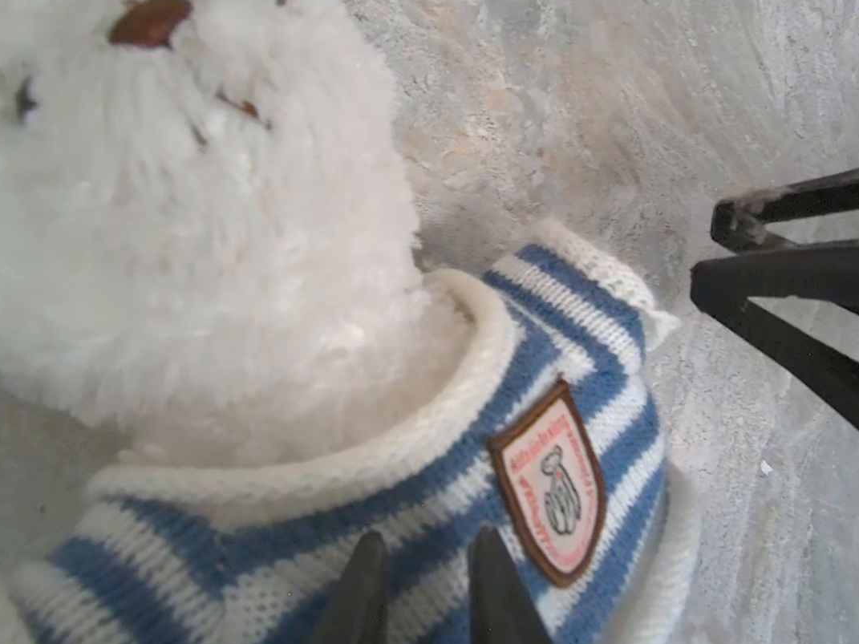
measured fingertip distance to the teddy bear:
3 inches
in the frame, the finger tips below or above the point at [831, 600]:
above
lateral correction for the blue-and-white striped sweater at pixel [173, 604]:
left
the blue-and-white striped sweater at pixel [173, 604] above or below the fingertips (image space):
below
